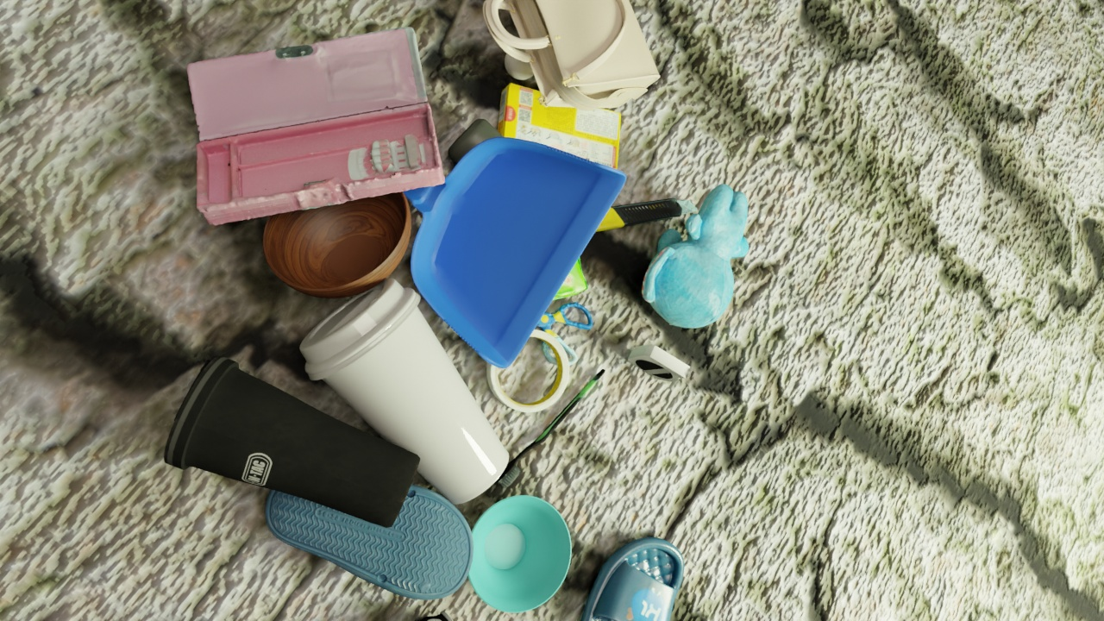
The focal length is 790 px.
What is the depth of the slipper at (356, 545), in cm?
79.7
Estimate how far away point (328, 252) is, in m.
0.765
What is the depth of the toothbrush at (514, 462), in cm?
91.5
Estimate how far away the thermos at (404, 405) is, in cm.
80.0
